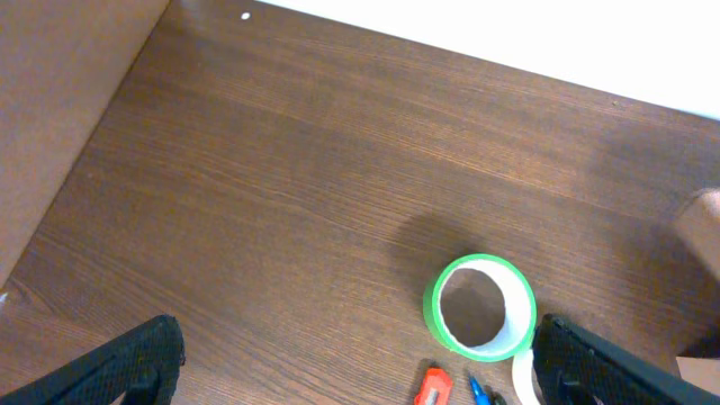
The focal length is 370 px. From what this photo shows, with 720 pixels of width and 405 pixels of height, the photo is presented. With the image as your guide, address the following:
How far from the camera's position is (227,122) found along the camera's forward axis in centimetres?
42.5

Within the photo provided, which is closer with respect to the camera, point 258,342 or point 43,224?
point 258,342

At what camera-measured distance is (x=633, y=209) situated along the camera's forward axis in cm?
39.2

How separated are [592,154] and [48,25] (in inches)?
22.82

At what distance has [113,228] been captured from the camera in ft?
1.269

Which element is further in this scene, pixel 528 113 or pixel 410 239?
pixel 528 113

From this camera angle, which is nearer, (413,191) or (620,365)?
(620,365)

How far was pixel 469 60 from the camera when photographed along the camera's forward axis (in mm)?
451

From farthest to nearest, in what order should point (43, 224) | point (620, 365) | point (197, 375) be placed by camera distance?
point (43, 224) → point (197, 375) → point (620, 365)

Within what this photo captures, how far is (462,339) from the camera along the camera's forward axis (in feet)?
1.156

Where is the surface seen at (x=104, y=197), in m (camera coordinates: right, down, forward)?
(-0.282, -0.006, 0.397)

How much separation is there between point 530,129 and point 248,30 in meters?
0.369

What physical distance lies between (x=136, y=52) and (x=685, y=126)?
0.670 m

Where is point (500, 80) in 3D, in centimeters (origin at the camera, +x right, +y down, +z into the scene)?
(16.9, -14.9, 44.2)

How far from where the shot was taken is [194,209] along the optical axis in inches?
15.46

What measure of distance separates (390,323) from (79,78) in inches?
16.51

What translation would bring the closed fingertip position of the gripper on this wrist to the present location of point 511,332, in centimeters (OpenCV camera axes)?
(13.8, 8.4, 23.6)

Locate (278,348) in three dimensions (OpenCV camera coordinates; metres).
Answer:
(-0.080, 0.140, 0.350)

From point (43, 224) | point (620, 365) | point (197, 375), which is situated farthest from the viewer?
point (43, 224)

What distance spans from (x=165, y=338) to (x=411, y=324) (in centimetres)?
29.8

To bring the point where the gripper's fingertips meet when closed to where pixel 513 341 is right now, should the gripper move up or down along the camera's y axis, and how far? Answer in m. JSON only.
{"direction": "down", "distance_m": 0.086}

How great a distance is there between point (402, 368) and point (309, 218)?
0.571 feet

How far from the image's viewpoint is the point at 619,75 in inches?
16.26

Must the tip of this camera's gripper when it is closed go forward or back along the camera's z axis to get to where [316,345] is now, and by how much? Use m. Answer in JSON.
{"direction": "forward", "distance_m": 0.256}

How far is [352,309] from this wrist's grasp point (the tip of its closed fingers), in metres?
0.276

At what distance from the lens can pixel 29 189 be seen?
0.370m

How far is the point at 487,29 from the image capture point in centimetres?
41.1
